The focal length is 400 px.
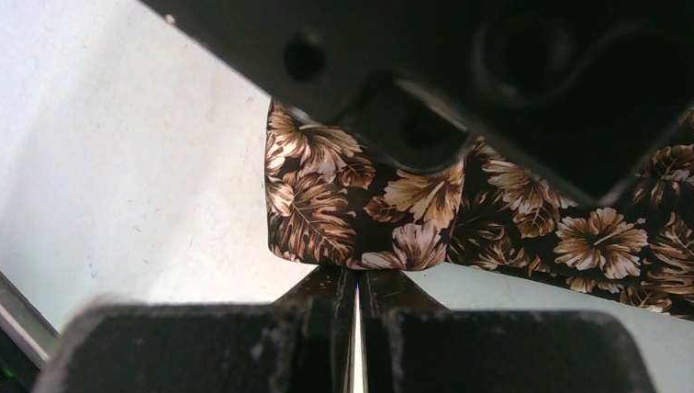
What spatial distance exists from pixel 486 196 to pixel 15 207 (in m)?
0.230

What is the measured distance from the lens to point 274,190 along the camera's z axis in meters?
0.110

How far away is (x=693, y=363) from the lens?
0.411 feet

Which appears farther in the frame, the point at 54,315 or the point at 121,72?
the point at 54,315

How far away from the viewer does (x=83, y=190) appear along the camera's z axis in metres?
0.191

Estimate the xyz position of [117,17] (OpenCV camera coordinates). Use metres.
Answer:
(-0.099, -0.077, 0.171)

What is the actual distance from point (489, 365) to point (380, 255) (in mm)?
68

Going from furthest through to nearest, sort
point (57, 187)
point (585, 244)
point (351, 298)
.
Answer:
point (57, 187)
point (585, 244)
point (351, 298)

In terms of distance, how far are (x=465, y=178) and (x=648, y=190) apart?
0.051 metres

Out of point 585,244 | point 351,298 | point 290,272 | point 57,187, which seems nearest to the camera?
point 351,298

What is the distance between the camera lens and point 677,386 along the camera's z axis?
128mm

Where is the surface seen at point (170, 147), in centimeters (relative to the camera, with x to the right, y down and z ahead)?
(-7.6, -2.1, 17.3)

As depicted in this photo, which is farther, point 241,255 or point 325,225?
point 241,255

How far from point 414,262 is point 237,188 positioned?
0.308 ft

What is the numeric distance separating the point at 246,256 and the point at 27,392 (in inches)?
6.11

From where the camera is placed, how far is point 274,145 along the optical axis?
10.9cm

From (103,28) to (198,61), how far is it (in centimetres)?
5.1

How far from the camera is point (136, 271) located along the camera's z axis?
18.9cm

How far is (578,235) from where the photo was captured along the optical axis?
11.7cm

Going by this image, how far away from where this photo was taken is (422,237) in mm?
98

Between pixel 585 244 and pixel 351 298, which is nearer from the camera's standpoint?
pixel 351 298

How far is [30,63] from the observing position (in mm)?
189

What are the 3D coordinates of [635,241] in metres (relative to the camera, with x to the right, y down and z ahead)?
(0.085, 0.013, 0.113)
